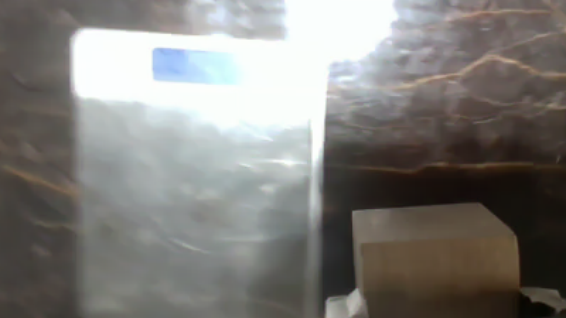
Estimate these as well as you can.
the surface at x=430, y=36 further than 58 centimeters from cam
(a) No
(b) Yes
(a) No
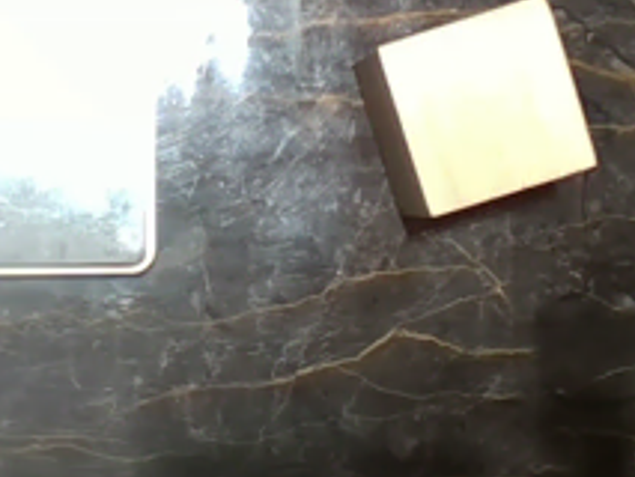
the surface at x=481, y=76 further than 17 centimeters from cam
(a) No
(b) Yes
(b) Yes
